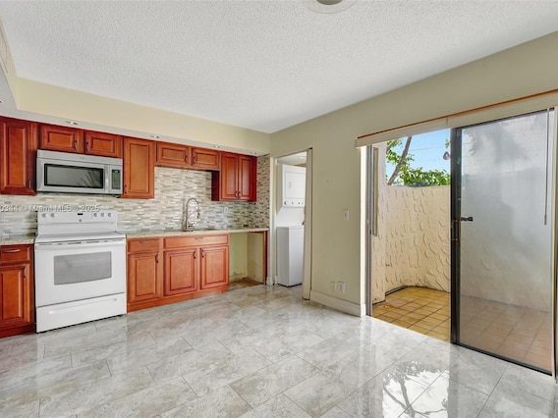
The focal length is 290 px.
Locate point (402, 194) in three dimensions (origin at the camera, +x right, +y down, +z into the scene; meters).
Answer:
(1.96, -0.22, 4.49)

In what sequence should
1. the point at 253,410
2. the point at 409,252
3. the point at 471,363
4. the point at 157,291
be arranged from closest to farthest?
1. the point at 253,410
2. the point at 471,363
3. the point at 157,291
4. the point at 409,252

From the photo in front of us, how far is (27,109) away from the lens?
113 inches

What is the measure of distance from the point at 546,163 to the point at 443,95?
0.98 m

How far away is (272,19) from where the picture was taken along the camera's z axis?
1.90m

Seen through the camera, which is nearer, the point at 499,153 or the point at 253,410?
the point at 253,410

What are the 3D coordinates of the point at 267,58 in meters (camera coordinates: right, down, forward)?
(-0.09, -1.25, 2.39)

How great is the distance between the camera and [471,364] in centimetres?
223

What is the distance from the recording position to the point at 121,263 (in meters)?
3.42

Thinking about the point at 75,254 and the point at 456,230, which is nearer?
the point at 456,230

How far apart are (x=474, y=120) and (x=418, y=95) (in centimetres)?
62

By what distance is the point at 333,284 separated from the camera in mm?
3616

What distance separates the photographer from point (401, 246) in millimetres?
4505

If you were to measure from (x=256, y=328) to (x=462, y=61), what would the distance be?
3.13 metres

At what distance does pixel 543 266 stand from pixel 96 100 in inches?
176

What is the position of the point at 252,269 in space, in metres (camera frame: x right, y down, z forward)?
(-0.45, 1.07, 5.10)

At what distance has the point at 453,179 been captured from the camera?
258cm

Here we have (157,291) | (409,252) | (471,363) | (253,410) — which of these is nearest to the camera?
(253,410)

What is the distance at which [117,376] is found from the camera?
85.5 inches

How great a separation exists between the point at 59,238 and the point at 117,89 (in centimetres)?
167

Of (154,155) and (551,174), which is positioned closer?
(551,174)

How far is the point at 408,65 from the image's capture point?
8.02 ft

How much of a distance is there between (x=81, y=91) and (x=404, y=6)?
3.19 metres
